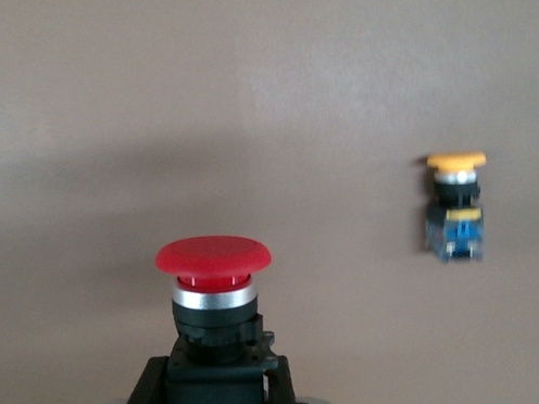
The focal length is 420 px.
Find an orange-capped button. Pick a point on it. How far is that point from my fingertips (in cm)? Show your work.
Where the fingertips would meet: pixel (217, 378), depth ≈ 16.4 cm
Orange-capped button: pixel (455, 205), depth ≈ 30.3 cm
Forward = object depth - fingertip depth = 30.3 - 16.4 = 13.9 cm
Right of the fingertips ≈ 16.4 cm
Down from the fingertips ≈ -7.4 cm
Straight-line distance = sqrt(forward^2 + right^2 + down^2) = sqrt(13.9^2 + 16.4^2 + (-7.4)^2) = 22.7 cm
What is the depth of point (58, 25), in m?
0.312
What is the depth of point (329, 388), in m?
0.374
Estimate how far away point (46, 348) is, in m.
0.377
